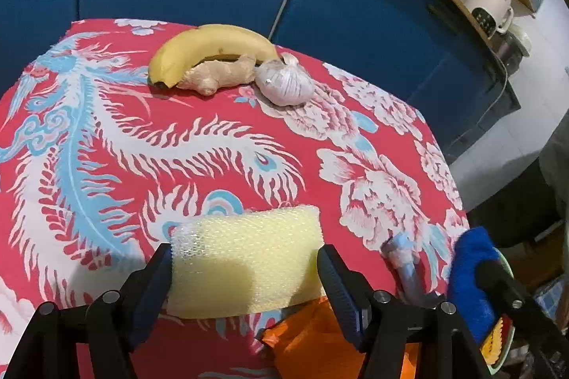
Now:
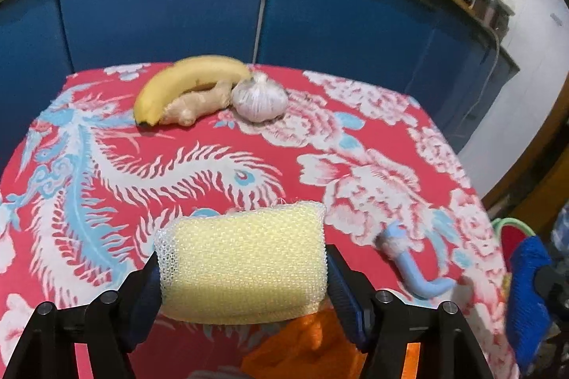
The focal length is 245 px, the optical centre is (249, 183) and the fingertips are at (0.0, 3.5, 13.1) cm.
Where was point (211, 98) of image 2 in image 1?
[237, 71]
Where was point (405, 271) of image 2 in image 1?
[406, 282]
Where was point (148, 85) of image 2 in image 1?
[169, 44]
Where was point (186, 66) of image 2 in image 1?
[212, 33]
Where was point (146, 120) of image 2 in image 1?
[164, 80]
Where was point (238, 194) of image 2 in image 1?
[259, 179]
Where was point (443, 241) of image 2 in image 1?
[436, 257]
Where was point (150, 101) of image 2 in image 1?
[170, 61]
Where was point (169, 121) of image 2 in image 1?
[187, 86]
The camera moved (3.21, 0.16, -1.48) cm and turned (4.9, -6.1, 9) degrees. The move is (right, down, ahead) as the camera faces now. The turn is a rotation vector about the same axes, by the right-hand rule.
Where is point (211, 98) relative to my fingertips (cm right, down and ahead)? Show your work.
Same point in image 1: (237, 71)
Lens distortion: small
Corrected for the turn = (237, 71) rotated by (-4.9, 6.1, -9) degrees = (248, 97)
Shift in x = 248 - 211 = 37 px
Pixels from centre = 248 - 249 = -1 px
Depth = (focal length * move right - pixels from centre * move ahead) / shift = (245 * 3.21 - (-1) * (-1.48)) / 37 = (786.45 - 1.48) / 37 = 784.97 / 37 = 21.2 cm
Right of the camera: about -3.5 cm
Down from the camera: about -7.8 cm
From the fingertips = (right, down, depth) - fingertips = (-3.5, -7.8, 21.2) - (0.0, 3.5, 13.1) = (-3.5, -11.3, 8.1) cm
Between the fingers? no
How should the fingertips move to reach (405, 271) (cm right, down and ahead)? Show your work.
Same point in image 1: (406, 282)
Lens distortion: too large to triangulate
Depth: about 13.7 cm
Right of the camera: about 10.8 cm
Down from the camera: about 6.1 cm
From the fingertips = (right, down, depth) - fingertips = (10.8, 6.1, 13.7) - (0.0, 3.5, 13.1) = (10.8, 2.6, 0.6) cm
Between the fingers? no
